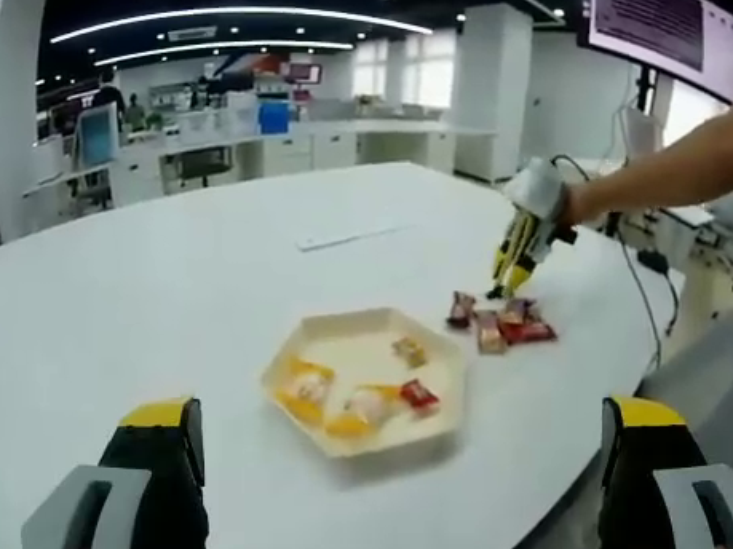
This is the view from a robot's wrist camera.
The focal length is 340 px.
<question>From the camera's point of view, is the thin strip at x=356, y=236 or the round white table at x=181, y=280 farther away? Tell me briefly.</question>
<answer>The thin strip is deeper.</answer>
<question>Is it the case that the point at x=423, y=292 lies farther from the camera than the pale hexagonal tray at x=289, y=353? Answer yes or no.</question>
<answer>Yes</answer>
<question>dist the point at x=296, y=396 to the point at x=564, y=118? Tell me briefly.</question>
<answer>I get 503 cm.</answer>
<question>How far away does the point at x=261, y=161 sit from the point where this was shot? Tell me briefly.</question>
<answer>The depth is 244 cm.</answer>
